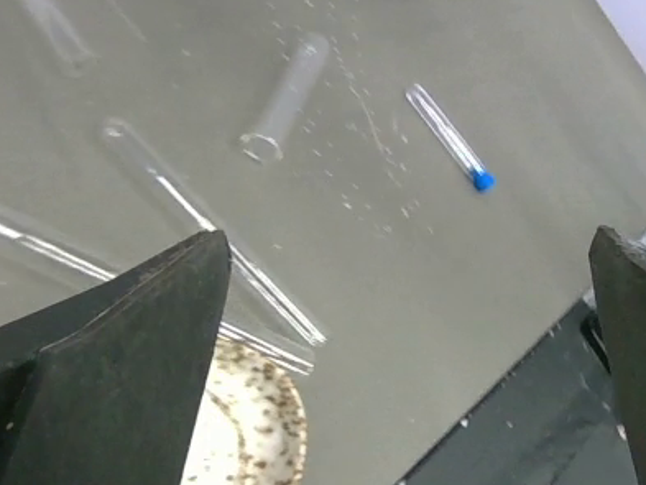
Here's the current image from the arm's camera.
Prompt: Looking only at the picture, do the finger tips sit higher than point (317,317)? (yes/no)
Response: yes

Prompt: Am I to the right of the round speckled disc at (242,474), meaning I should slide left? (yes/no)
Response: yes

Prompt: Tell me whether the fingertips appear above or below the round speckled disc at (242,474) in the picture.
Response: above

